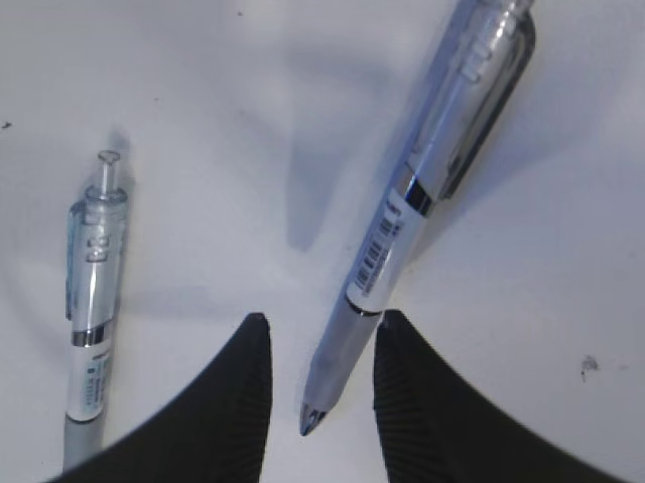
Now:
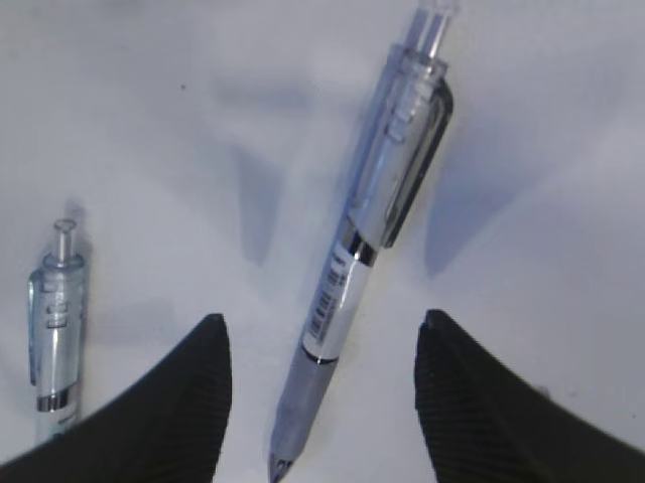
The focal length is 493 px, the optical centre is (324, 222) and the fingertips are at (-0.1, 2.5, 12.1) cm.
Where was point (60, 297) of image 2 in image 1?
[101, 231]
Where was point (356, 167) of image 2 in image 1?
[419, 110]
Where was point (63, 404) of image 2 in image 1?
[98, 340]
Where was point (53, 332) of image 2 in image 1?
[93, 266]
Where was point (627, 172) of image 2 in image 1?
out of view
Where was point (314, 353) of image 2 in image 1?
[358, 305]
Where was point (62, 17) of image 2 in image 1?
out of view
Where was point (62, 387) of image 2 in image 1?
[98, 323]
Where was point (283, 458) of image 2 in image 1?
[317, 408]
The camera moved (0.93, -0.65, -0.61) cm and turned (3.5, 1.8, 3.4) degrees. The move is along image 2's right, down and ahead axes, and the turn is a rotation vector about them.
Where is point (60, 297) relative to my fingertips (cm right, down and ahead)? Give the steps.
In image 1: (101, 231)
Lens distortion: small
Corrected for the turn = (101, 231) rotated by (-3.5, -1.8, -3.4) degrees = (83, 275)
Shift in x = 83 - 60 = 23 px
Pixels from centre = 83 - 324 = -241 px
Depth = (focal length × move right - pixels from centre × move ahead) / shift = (493 × 0.93 - (-241) × (-0.61)) / 23 = (458.49 - 147.01) / 23 = 311.48 / 23 = 13.5 cm
Right of the camera = (x - centre x) × depth / focal length = (60 - 324) × 13.5 / 493 = -7.2 cm
Down from the camera = (y - centre y) × depth / focal length = (297 - 222) × 13.5 / 493 = 2.1 cm
Offset = (right, down, depth) - fingertips = (-7.2, 2.1, 13.5) - (-0.1, 2.5, 12.1) = (-7.1, -0.4, 1.4) cm
If I closed now, would that point be between the fingertips? no
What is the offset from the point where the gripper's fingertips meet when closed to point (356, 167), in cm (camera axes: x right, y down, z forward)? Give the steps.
In image 1: (419, 110)
Lens distortion: small
Corrected for the turn = (419, 110) rotated by (-3.5, -1.8, -3.4) degrees = (396, 137)
Shift in x = 396 - 356 = 40 px
Pixels from centre = 396 - 324 = 72 px
Depth = (focal length × move right - pixels from centre × move ahead) / shift = (493 × 0.93 - 72 × (-0.61)) / 40 = (458.49 - (-43.92)) / 40 = 502.41 / 40 = 12.6 cm
Right of the camera = (x - centre x) × depth / focal length = (356 - 324) × 12.6 / 493 = 0.8 cm
Down from the camera = (y - centre y) × depth / focal length = (167 - 222) × 12.6 / 493 = -1.4 cm
Offset = (right, down, depth) - fingertips = (0.8, -1.4, 12.6) - (-0.1, 2.5, 12.1) = (0.9, -3.9, 0.5) cm
If I closed now, would that point be between the fingertips? no
